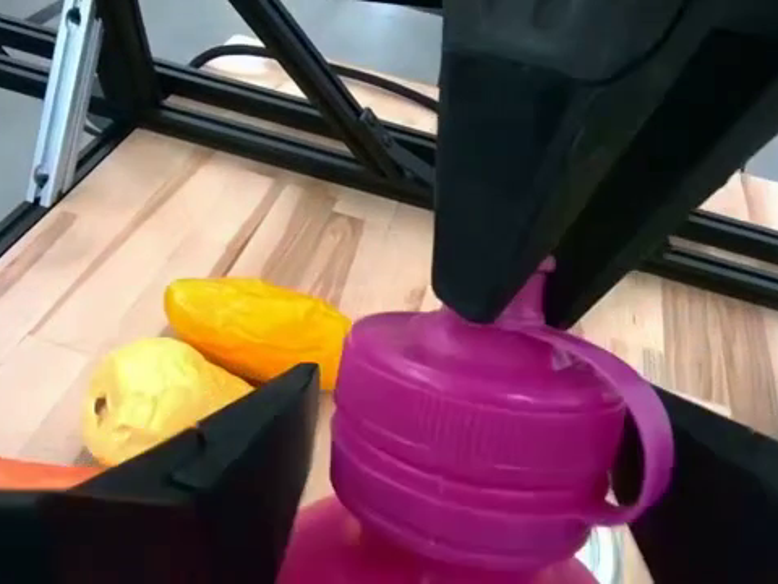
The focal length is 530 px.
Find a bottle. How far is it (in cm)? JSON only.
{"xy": [485, 406], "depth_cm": 6.4}
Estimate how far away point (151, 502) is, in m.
0.050
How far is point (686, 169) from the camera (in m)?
0.072
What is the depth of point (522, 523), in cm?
6.5
